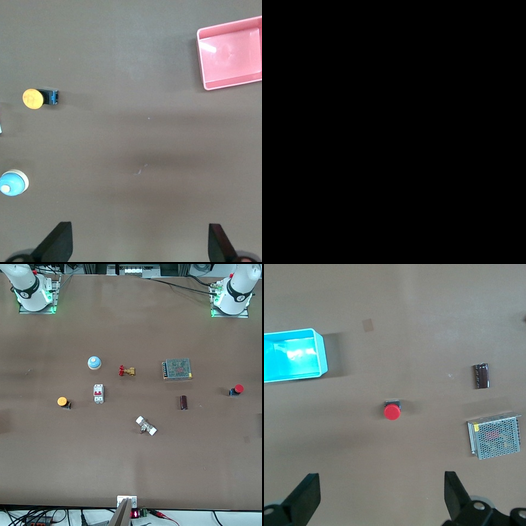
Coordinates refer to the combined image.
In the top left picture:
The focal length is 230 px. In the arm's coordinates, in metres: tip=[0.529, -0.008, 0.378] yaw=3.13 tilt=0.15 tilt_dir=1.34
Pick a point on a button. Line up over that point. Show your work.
Button: pixel (35, 99)
Going straight down, the gripper lands at: (157, 126)
Error right in the image ≈ -0.233 m
Error up in the image ≈ 0.070 m
Image right, in the arm's axes = (cos(yaw), sin(yaw)) = (cos(3.13), sin(3.13)) = (-1.000, 0.012)
Image up, in the arm's axes = (-sin(yaw), cos(yaw)) = (-0.012, -1.000)
Move = error right × image right + error up × image up = -0.233 × (-1.000, 0.012) + 0.070 × (-0.012, -1.000) = (0.232, -0.073) m
New position = tip + move = (0.529, -0.008) + (0.232, -0.073) = (0.761, -0.081) m
Length of the move = √(0.232² + (-0.073)²) = 0.243 m
Lined up before the move (within 0.02 m)? 0.243 ≥ 0.02, so no
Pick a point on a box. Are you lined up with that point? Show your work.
Box: pixel (240, 50)
Going straight down, the gripper lands at: (157, 126)
Error right in the image ≈ 0.176 m
Error up in the image ≈ 0.162 m
Image right, in the arm's axes = (cos(yaw), sin(yaw)) = (cos(3.13), sin(3.13)) = (-1.000, 0.012)
Image up, in the arm's axes = (-sin(yaw), cos(yaw)) = (-0.012, -1.000)
Move = error right × image right + error up × image up = 0.176 × (-1.000, 0.012) + 0.162 × (-0.012, -1.000) = (-0.178, -0.160) m
New position = tip + move = (0.529, -0.008) + (-0.178, -0.160) = (0.351, -0.168) m
Length of the move = √((-0.178)² + (-0.160)²) = 0.239 m
Lined up (within 0.02 m)? 0.239 ≥ 0.02, so no
